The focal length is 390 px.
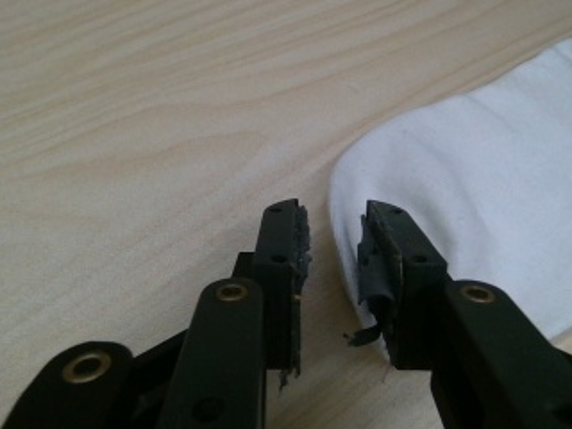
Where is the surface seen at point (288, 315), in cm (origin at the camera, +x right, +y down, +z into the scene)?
(0.1, 1.9, 7.2)

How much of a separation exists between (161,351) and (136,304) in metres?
0.043

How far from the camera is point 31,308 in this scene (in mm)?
103

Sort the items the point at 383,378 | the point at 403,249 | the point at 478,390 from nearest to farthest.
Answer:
the point at 478,390 < the point at 403,249 < the point at 383,378

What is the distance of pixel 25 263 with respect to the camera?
10.8 cm

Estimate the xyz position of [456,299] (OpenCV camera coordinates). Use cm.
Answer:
(3.0, 1.5, 6.6)

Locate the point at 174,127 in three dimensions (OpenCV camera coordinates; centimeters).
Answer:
(-3.7, -2.9, 13.1)

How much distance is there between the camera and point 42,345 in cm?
10.0

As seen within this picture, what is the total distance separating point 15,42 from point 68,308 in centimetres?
10.2

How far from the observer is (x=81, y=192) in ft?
0.389

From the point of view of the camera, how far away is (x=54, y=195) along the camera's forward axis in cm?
11.7

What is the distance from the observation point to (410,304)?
7.2 cm

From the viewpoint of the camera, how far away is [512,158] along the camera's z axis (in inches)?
5.38

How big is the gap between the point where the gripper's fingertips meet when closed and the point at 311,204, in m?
0.013

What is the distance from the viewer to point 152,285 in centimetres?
10.8

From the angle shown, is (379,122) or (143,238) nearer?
(143,238)

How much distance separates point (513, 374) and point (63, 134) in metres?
0.136

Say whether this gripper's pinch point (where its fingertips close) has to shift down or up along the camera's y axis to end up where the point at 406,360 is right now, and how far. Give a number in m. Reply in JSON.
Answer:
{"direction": "down", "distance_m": 0.020}

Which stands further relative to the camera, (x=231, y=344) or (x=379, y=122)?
(x=379, y=122)

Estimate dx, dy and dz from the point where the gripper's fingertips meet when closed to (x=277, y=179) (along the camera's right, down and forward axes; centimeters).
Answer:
(-1.6, -1.9, 1.2)

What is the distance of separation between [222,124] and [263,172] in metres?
0.023

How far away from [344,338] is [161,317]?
50 mm

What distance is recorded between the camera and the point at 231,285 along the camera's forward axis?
0.072 metres

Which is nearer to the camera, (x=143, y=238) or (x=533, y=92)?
(x=143, y=238)

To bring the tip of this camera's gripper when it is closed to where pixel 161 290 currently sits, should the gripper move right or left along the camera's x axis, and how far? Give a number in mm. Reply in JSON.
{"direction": "left", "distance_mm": 48}

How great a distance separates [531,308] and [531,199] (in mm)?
39

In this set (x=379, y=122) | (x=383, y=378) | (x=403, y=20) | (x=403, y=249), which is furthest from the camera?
(x=403, y=20)
